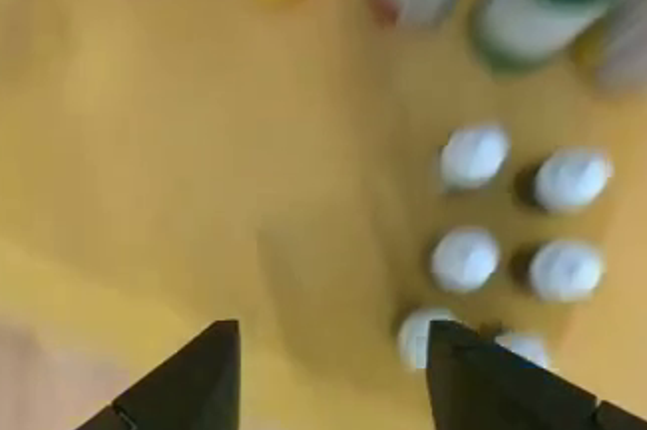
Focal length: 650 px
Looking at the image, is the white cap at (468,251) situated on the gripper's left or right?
right
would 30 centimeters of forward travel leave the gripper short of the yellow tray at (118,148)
no
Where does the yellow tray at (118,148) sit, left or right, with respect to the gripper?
left
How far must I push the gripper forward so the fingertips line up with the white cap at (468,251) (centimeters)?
8.4
